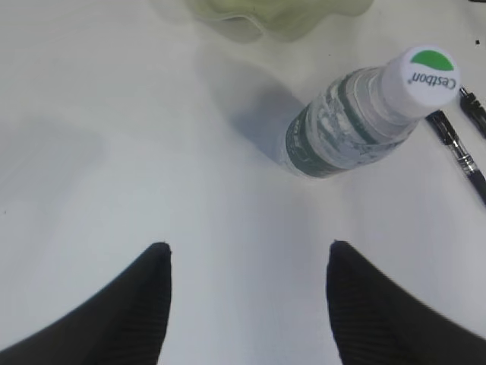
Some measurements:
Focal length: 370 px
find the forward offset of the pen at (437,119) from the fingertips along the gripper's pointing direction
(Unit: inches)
9.9 in.

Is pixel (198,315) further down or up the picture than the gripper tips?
Down.

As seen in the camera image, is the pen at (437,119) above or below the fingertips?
Above.

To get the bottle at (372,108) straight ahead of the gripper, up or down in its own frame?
Up.

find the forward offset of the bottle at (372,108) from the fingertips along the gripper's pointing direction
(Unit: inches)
3.6 in.

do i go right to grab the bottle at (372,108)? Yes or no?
Yes.

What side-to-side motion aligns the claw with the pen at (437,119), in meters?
0.181 m right.

